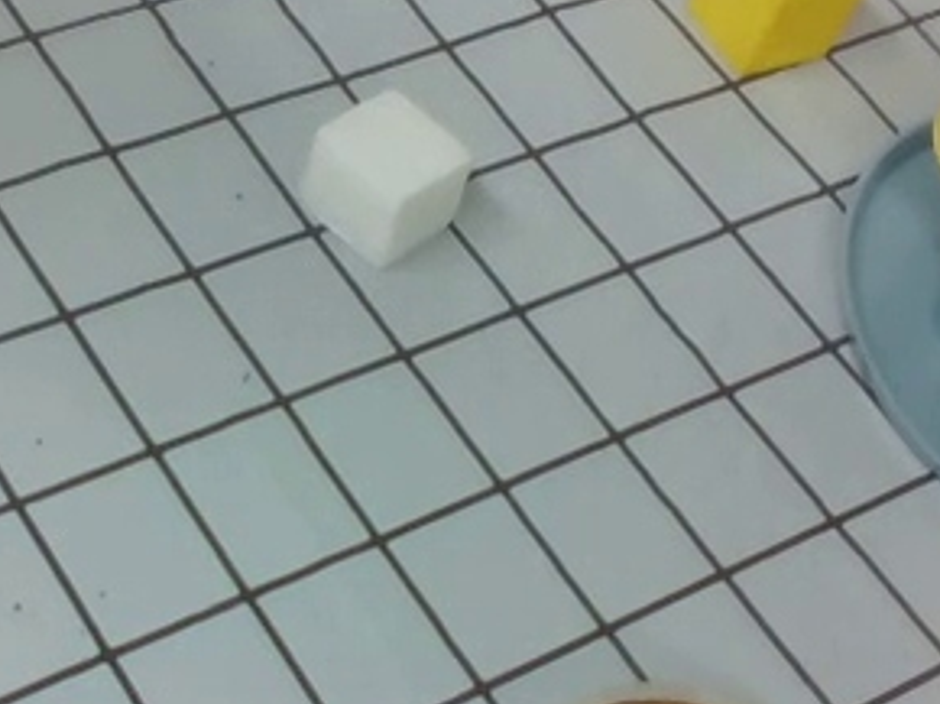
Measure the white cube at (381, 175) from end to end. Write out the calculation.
True span ≈ 4.1 cm
Opposite edges: (325, 128), (442, 226)
Span in pixels = √((442 - 325)² + (226 - 128)²) = 153 px
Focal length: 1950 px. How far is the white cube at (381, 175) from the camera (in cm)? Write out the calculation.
Depth = focal length × true span / span in pixels = 1950 × 4.1 / 153 = 52.3 cm
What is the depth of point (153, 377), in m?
0.486
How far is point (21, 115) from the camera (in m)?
0.523
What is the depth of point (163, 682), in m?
0.443
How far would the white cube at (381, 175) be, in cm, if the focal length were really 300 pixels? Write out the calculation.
Depth = focal length × true span / span in pixels = 300 × 4.1 / 153 = 8.0 cm
